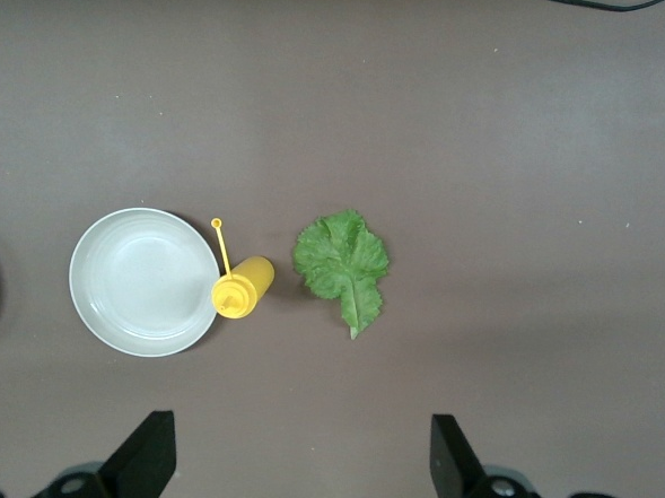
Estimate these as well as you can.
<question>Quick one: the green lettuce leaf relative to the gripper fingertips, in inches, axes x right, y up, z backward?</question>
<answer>(0.6, 2.7, -15.8)</answer>
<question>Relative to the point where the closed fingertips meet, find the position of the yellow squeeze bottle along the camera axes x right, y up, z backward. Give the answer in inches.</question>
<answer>(-3.4, 1.3, -10.7)</answer>
